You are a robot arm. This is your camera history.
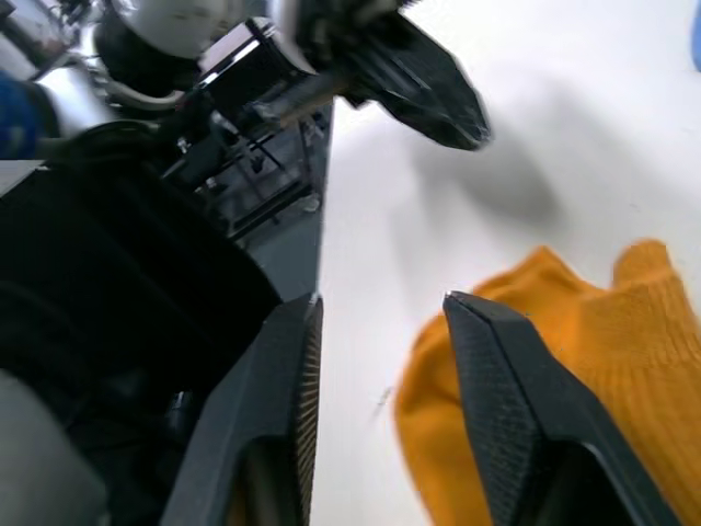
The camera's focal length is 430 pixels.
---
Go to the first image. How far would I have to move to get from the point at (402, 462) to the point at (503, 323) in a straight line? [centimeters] 11.0
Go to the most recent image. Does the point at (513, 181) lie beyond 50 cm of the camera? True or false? false
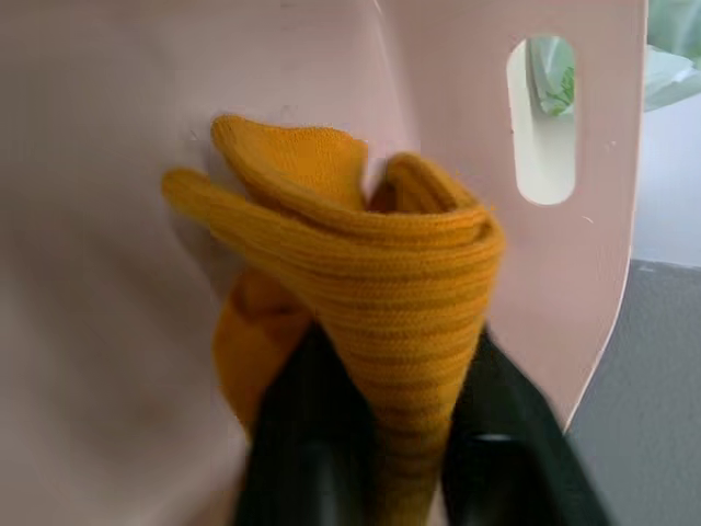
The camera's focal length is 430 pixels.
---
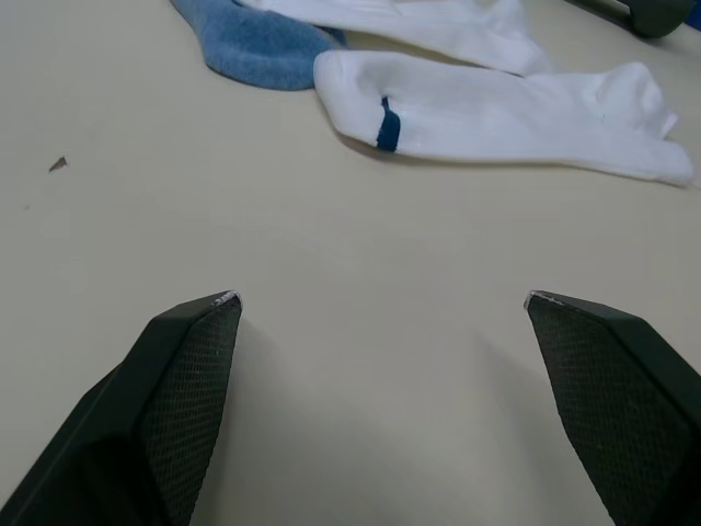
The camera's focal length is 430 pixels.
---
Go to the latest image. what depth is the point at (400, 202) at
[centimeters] 15.2
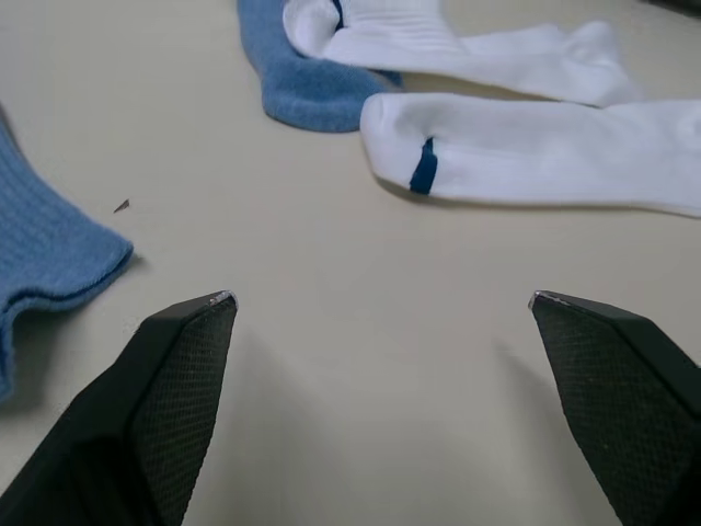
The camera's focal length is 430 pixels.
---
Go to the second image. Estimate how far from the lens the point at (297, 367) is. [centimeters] 6.1
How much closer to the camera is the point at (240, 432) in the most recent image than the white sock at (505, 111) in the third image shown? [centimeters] 10.5
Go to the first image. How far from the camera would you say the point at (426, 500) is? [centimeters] 12.3
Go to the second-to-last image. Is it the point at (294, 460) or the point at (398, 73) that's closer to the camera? point at (294, 460)
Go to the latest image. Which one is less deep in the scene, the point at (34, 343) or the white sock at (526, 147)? point at (34, 343)
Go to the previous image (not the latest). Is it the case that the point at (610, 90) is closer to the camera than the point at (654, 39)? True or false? true
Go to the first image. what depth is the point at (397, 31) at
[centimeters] 17.8
